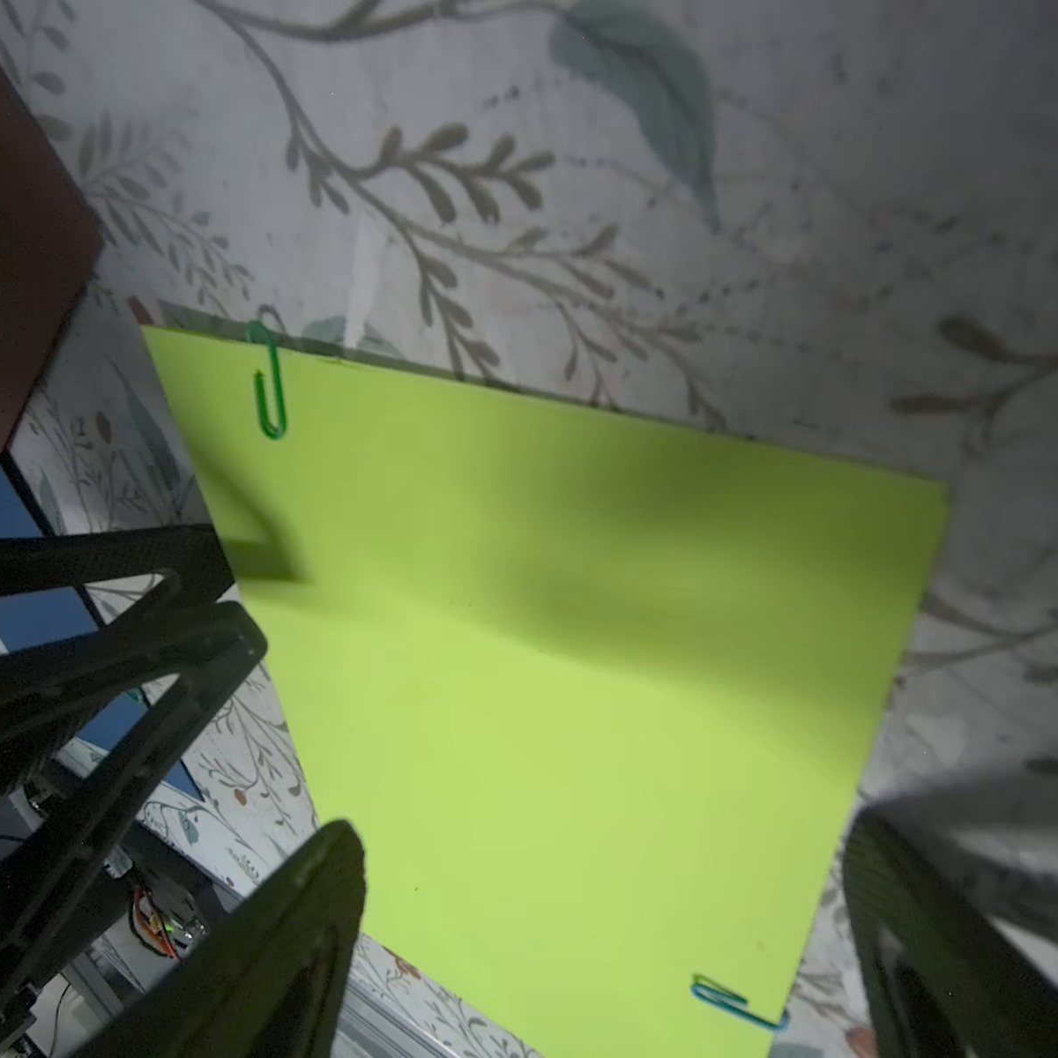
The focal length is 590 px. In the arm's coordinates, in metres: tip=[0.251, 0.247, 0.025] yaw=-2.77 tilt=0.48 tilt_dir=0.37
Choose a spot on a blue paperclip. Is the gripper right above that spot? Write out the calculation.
Blue paperclip: pixel (738, 1002)
Spot straight below the gripper: (662, 770)
Gap right in the picture ~ 0.020 m
Gap up in the picture ~ -0.058 m
Picture right, in the arm's axes = (cos(yaw), sin(yaw)) = (cos(-2.77), sin(-2.77)) = (-0.932, -0.363)
Picture up, in the arm's axes = (-sin(yaw), cos(yaw)) = (0.363, -0.932)
Move = gap right * picture right + gap up * picture up = 0.020 * (-0.932, -0.363) + (-0.058) * (0.363, -0.932) = (-0.040, 0.047) m
Target = tip + move = (0.251, 0.247) + (-0.040, 0.047) = (0.211, 0.294) m
Distance to move = sqrt((-0.040)**2 + 0.047**2) = 0.062 m
Lined up (within 0.02 m)? 0.062 >= 0.02, so no
